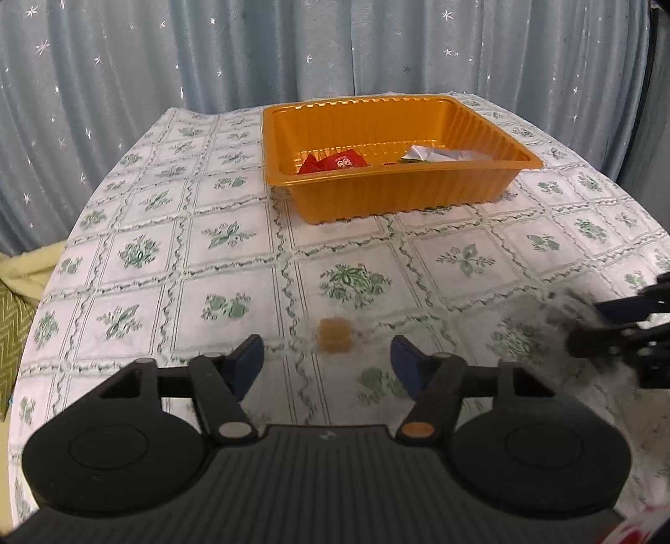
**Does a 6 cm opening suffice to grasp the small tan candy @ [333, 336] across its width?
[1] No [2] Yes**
[2] Yes

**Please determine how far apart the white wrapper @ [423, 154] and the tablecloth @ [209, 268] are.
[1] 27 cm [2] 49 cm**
[1] 27 cm

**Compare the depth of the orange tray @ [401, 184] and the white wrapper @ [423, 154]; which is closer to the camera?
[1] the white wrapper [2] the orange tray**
[2] the orange tray

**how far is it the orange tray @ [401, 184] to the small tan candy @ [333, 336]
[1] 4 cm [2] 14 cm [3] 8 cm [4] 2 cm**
[2] 14 cm

